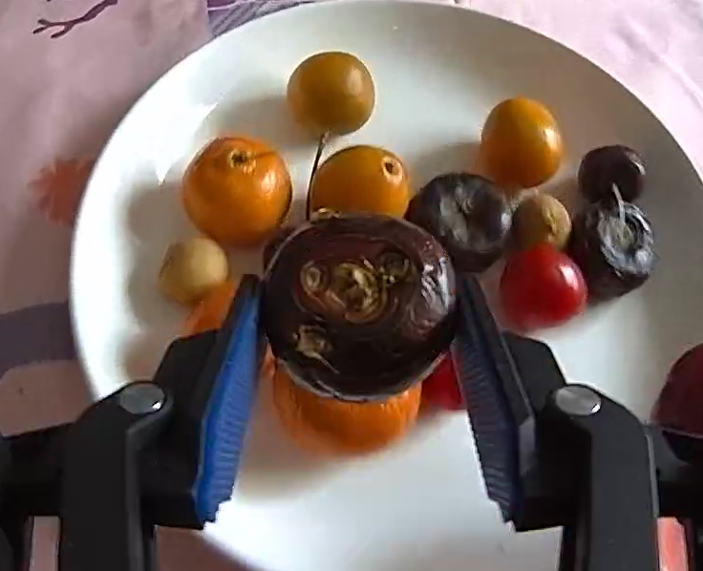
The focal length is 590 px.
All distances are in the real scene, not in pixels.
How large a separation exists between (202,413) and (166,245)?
14.1 cm

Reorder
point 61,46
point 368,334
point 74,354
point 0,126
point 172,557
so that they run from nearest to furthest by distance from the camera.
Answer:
point 368,334 < point 172,557 < point 74,354 < point 0,126 < point 61,46

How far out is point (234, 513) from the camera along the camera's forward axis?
0.165m

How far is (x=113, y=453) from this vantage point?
73mm

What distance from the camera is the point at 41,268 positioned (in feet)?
0.688

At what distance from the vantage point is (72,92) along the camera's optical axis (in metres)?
0.243

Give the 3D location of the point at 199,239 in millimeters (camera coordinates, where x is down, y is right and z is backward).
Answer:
(-15, -53, -199)

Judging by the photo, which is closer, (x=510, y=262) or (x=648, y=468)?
(x=648, y=468)

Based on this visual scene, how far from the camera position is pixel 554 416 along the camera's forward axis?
81 mm

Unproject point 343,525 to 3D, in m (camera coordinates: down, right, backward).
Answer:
(0.079, -0.003, -0.180)

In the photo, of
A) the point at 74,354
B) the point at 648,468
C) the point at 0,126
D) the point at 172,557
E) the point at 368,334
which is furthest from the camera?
the point at 0,126

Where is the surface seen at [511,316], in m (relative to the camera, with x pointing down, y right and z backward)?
(0.013, 0.058, -0.212)

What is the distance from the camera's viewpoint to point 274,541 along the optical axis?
16.1cm

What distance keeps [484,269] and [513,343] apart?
0.124 metres

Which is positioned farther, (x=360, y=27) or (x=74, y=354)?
(x=360, y=27)

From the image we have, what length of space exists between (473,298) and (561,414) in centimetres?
3.8

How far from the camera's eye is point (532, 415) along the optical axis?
0.084 m

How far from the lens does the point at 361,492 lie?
7.45 inches

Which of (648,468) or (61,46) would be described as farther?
(61,46)

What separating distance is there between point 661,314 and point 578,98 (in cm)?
10.8

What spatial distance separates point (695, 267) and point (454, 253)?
10.7 cm

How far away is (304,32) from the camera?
0.804 feet

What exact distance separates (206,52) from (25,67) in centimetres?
10.4
